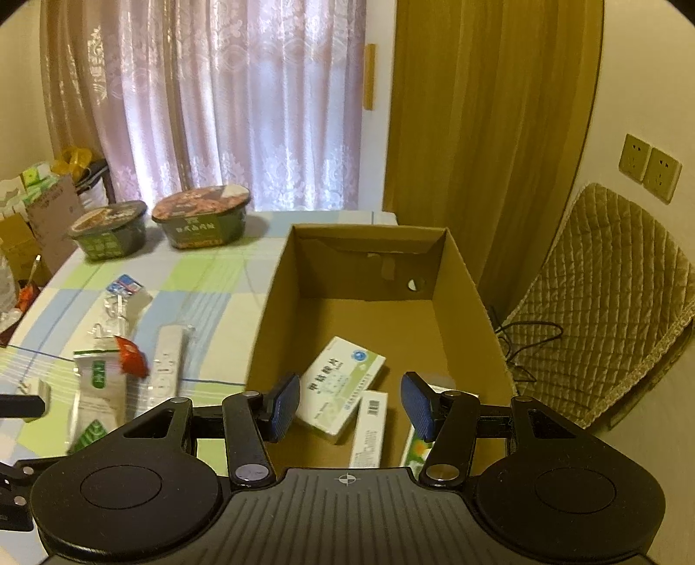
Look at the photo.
**Question:** So how far away from us is the point at <316, 31> in this picture in inches?
**Answer:** 40.2 inches

**Question:** So how far away from us is the point at <478, 83> in this picture in inches?
**Answer:** 20.4 inches

**Question:** So how far away from us is the point at <504, 393> in this picture in inches?
**Answer:** 9.4 inches

**Question:** So how far away from us is the point at <284, 146> in this picture in inches?
**Answer:** 55.0 inches

**Question:** So how far away from us is the point at <322, 272> in this picture in inches?
**Answer:** 18.3 inches

**Question:** So how far away from us is the point at <121, 299> in this picture in inches?
**Answer:** 17.1 inches

